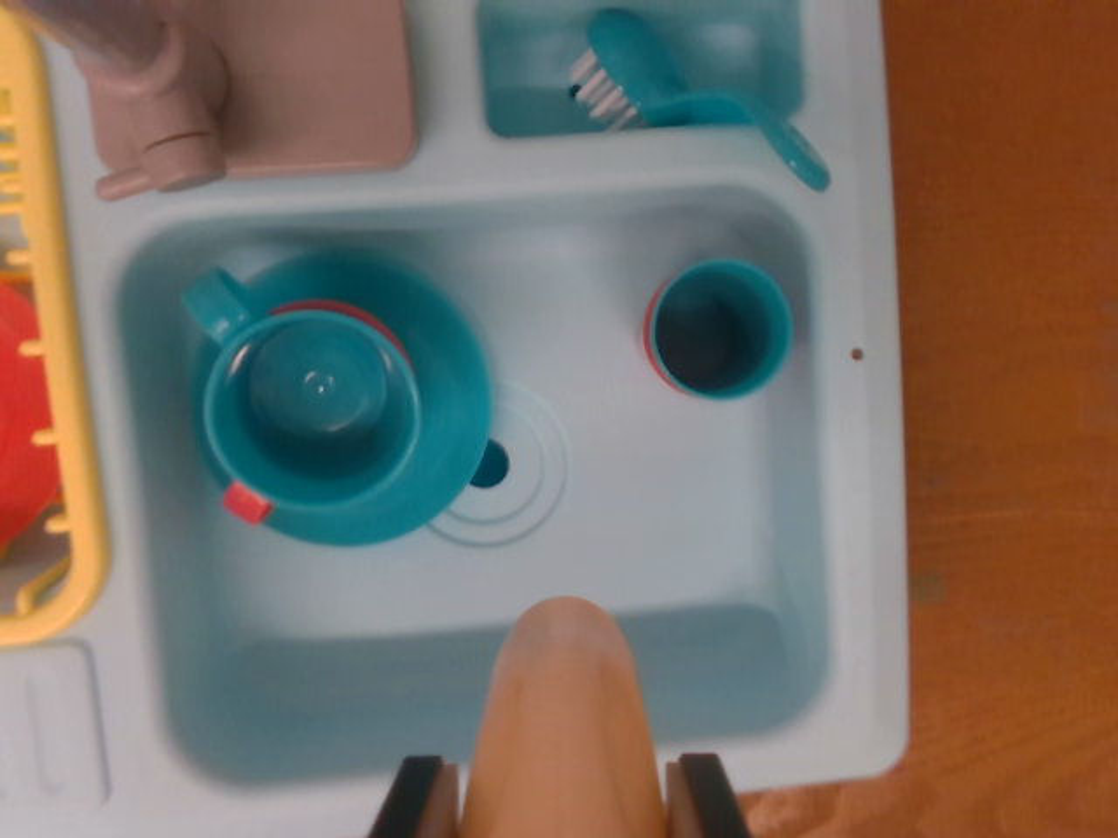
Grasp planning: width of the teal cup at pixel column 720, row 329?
About 4.3 cm, judging by the image.
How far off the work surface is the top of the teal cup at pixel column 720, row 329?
It reaches 9.7 cm.
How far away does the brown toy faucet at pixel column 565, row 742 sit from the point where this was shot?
Roughly 13.0 cm from the viewpoint.
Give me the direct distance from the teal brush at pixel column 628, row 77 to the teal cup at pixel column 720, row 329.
Best guess: 9.0 cm.
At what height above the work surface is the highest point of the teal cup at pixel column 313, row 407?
It reaches 10.7 cm.
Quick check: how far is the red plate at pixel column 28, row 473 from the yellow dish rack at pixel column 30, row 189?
Approximately 10.1 cm.
